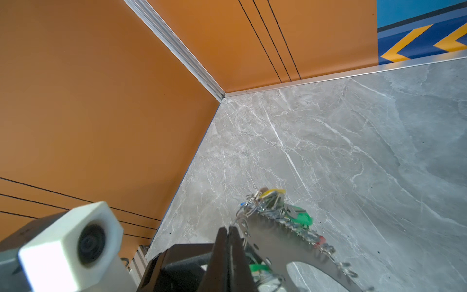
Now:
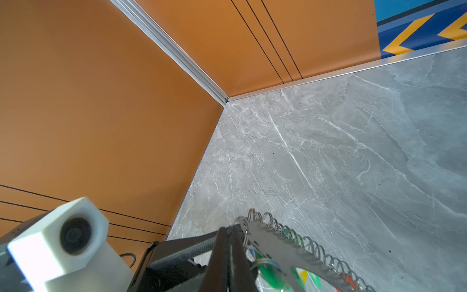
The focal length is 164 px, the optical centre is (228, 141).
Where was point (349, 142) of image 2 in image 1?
[344, 145]
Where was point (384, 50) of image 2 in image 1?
[382, 56]
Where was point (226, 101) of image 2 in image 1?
[223, 96]
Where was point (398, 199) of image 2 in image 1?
[389, 202]
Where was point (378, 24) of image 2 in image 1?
[378, 30]
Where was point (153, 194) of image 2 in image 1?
[144, 187]
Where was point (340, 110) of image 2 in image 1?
[337, 113]
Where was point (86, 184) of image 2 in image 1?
[73, 174]
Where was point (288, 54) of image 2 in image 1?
[288, 54]
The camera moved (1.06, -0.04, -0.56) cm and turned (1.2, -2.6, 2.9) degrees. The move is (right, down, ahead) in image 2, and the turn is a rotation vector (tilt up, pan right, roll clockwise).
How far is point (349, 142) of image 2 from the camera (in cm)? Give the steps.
In image 1: (344, 145)
Lens distortion: small
With the camera's turn undone = (344, 145) rotated by (-1.2, 2.6, -2.9) degrees = (356, 142)
Shift in x = 356 - 349 = 7 px, too small to triangulate
Depth by eye: about 35.8 cm
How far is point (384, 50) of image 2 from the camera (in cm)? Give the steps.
In image 1: (382, 56)
Lens distortion: small, but non-square pixels can throw off triangulation
Depth by eye: about 40.0 cm
